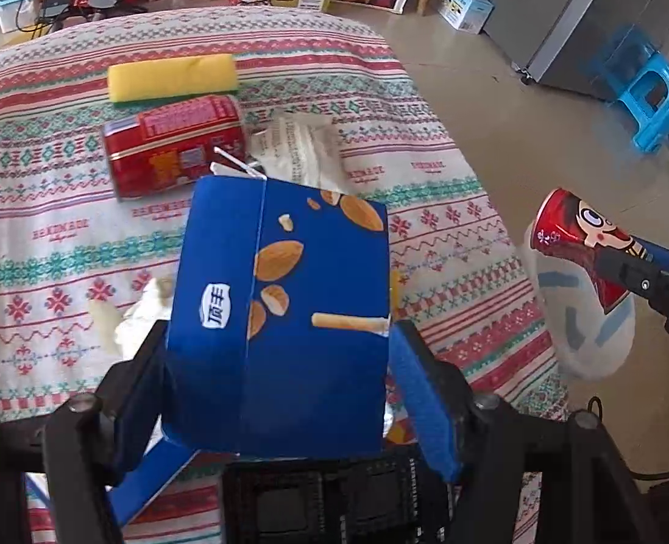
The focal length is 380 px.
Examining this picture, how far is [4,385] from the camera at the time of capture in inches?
5.50

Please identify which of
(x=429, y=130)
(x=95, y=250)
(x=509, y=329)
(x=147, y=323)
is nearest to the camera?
(x=147, y=323)

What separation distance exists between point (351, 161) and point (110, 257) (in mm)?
181

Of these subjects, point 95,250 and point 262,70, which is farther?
point 262,70

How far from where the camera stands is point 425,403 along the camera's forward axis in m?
0.090

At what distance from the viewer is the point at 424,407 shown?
9.0 centimetres

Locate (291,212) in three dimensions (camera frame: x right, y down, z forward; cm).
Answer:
(-1.4, -2.0, 12.1)

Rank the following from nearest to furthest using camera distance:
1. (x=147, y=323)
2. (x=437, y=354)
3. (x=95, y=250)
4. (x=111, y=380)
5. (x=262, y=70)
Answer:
1. (x=111, y=380)
2. (x=147, y=323)
3. (x=95, y=250)
4. (x=437, y=354)
5. (x=262, y=70)

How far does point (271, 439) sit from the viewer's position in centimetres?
10.2

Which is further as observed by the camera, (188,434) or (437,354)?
(437,354)

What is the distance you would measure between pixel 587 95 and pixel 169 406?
1949 millimetres

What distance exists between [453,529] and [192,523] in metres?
0.158

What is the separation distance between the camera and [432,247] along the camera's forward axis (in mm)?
261

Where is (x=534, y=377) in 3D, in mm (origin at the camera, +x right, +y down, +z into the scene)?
(155, 84, 252)

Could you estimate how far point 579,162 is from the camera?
1.009 meters

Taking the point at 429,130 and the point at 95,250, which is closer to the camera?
the point at 95,250

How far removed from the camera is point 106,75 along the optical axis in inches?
9.36

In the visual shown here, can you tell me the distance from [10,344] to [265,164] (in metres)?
0.191

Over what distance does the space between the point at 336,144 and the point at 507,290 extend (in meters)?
0.175

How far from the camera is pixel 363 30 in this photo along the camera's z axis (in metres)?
0.372

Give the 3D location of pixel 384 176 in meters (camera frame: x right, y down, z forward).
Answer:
(0.039, -0.070, 0.274)

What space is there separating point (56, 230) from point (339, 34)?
0.338 m

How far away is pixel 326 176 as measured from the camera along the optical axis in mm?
234
